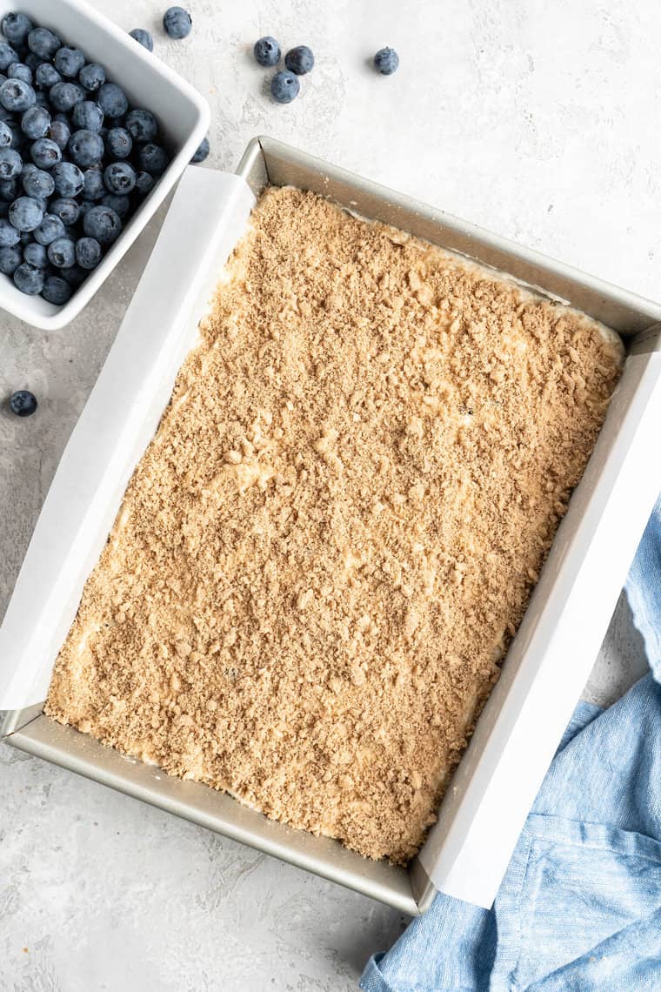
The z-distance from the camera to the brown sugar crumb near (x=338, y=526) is 63.1 cm.
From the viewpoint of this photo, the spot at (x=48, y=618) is 62.1 cm away.
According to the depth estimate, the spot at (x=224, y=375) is 64.2 cm from the camera.
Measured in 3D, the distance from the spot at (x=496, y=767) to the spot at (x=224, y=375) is 25.9 cm.
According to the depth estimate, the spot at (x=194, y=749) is 63.5 cm from the camera.
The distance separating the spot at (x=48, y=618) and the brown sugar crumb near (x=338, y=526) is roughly 16.5 cm.
